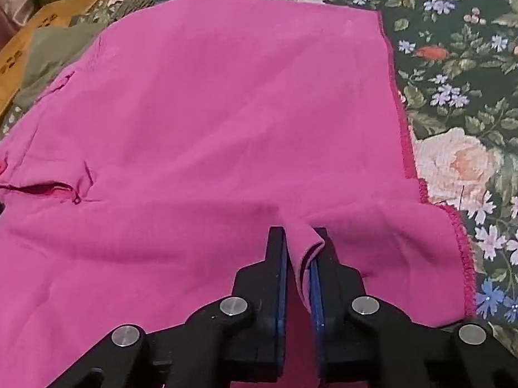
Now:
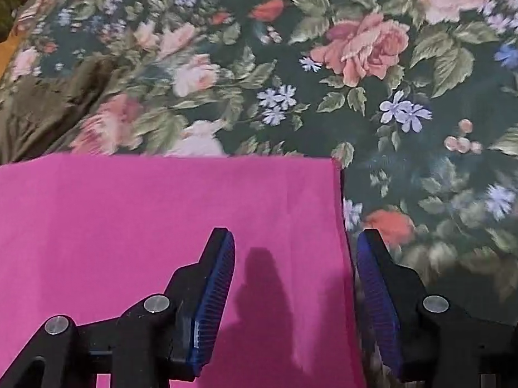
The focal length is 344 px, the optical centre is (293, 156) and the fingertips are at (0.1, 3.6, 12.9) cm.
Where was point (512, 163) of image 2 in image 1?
[505, 28]
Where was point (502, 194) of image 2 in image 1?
[500, 39]
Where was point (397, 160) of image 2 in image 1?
[435, 26]
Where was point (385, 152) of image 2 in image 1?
[428, 22]
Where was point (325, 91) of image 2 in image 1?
out of view
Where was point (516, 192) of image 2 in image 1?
[509, 39]
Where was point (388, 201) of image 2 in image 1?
[431, 43]
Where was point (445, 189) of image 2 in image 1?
[465, 38]
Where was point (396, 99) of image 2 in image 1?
[434, 1]
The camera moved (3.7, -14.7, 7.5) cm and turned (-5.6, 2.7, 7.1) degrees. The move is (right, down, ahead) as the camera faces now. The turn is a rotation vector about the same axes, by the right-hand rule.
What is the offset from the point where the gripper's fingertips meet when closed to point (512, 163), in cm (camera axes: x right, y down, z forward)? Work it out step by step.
Match in image 1: (505, 28)
Lens distortion: too large to triangulate
Depth ≈ 14.2 cm
Right of the camera ≈ 10.6 cm
Down from the camera ≈ 0.3 cm
From the fingertips = (right, down, depth) − fingertips = (10.6, 0.3, 14.2) − (0.1, 3.6, 12.9) = (10.5, -3.3, 1.3) cm
Between the fingers? no
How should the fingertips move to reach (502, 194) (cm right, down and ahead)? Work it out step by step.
Match in image 1: (500, 39)
Lens distortion: too large to triangulate
Depth ≈ 13.9 cm
Right of the camera ≈ 9.8 cm
Down from the camera ≈ 1.8 cm
From the fingertips = (right, down, depth) − fingertips = (9.8, 1.8, 13.9) − (0.1, 3.6, 12.9) = (9.7, -1.8, 1.0) cm
Between the fingers? no
